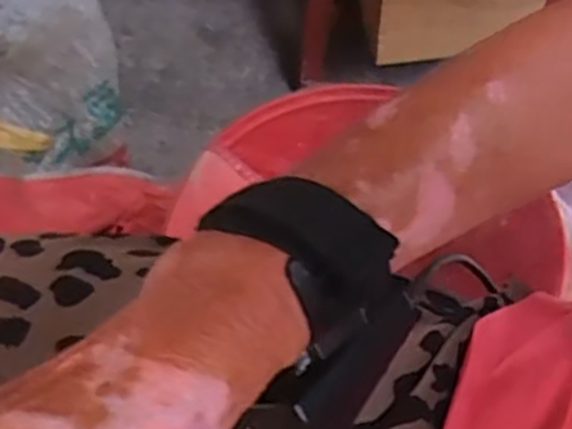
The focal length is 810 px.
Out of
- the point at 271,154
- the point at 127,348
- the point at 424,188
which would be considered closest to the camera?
the point at 127,348

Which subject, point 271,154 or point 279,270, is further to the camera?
point 271,154

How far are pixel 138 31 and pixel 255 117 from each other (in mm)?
632

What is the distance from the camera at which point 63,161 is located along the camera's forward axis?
985mm

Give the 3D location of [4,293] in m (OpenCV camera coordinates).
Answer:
(-0.136, 0.038, 0.418)

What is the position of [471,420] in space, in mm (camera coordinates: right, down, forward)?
(87, 97, 379)

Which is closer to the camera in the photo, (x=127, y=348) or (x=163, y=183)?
(x=127, y=348)

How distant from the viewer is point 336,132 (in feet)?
2.183

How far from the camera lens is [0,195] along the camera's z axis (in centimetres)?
88.4

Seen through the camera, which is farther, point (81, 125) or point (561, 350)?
point (81, 125)

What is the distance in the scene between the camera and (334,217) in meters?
0.253

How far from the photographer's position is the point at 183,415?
0.722ft

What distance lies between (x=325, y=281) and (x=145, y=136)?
894mm

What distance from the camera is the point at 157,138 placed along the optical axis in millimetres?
1110

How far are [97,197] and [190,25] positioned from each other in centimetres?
37.4

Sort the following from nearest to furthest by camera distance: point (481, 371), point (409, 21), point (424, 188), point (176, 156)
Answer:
point (424, 188), point (481, 371), point (409, 21), point (176, 156)

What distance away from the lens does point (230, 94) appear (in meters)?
1.144

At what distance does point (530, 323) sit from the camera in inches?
16.03

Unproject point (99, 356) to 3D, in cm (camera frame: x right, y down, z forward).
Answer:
(-4.9, 3.8, 22.6)

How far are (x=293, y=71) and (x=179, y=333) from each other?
1.004 metres

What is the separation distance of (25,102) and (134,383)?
2.825 feet

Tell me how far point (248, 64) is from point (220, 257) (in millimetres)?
943

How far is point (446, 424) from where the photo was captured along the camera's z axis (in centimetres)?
38.1
